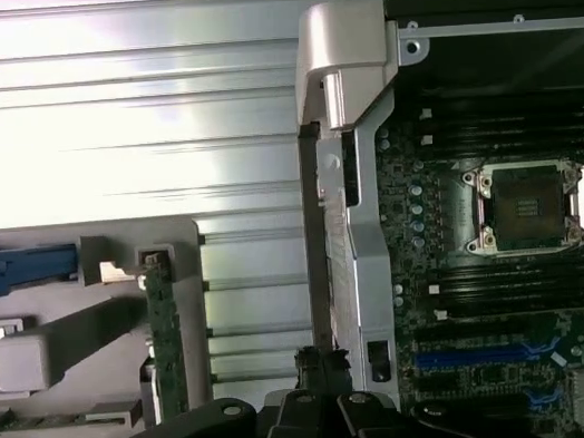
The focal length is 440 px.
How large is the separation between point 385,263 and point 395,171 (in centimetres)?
16.4

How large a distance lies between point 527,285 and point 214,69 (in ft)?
1.027

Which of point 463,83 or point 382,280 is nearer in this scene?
point 382,280

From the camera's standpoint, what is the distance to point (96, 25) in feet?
1.218

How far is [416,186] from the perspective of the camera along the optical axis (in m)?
0.348

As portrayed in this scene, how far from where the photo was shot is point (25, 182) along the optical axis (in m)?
0.372

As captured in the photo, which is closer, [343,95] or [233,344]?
[343,95]

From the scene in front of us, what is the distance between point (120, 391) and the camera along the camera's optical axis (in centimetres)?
36.3

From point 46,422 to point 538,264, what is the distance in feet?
1.376

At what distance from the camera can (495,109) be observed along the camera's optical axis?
352 mm

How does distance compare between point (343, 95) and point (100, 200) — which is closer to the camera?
point (343, 95)

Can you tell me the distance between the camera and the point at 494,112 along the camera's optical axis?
352 millimetres

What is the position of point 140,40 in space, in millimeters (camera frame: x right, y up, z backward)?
(-126, 148, -371)

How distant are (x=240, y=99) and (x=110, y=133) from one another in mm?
112

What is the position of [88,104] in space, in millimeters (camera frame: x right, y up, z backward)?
(-170, 96, -372)

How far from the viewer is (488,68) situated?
28.0 cm

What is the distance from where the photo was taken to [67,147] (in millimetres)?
372

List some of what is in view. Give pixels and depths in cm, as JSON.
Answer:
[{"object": "gpu", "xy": [165, 339], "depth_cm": 30.2}, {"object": "motherboard", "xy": [499, 300], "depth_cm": 35.1}]
